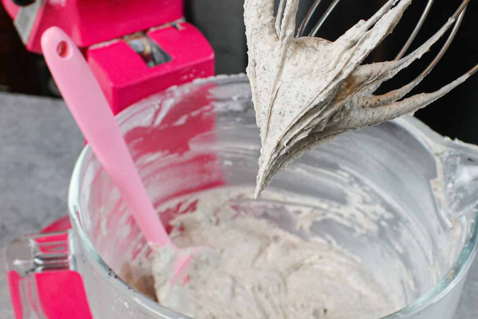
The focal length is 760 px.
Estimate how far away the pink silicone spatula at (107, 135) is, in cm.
60.3
